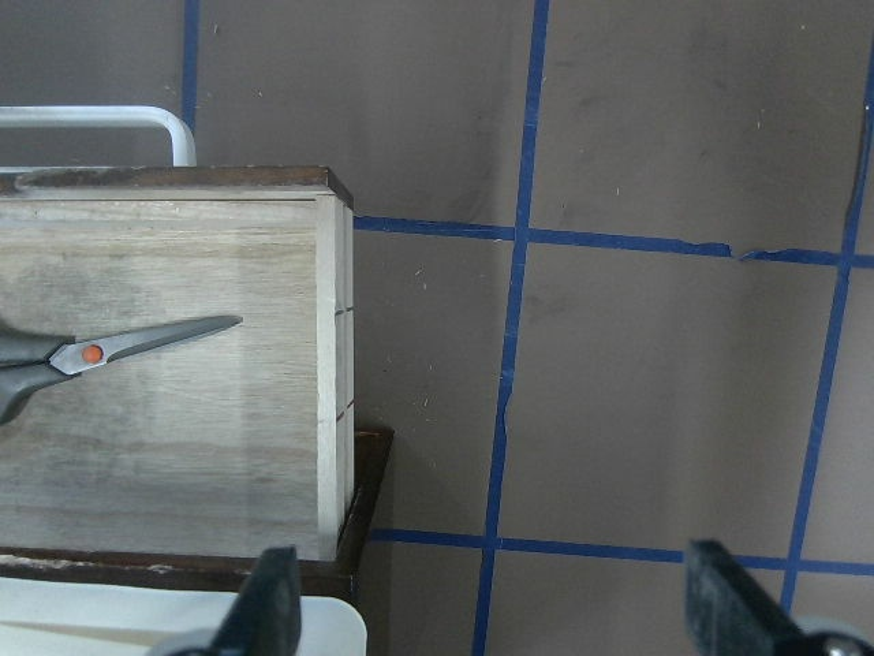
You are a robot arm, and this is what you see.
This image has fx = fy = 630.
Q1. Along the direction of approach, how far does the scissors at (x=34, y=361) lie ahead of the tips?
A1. About 185 mm

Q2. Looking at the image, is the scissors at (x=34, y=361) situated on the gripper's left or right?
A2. Left

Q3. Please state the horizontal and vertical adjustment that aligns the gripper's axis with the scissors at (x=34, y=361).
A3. 235 mm to the left / 21 mm up

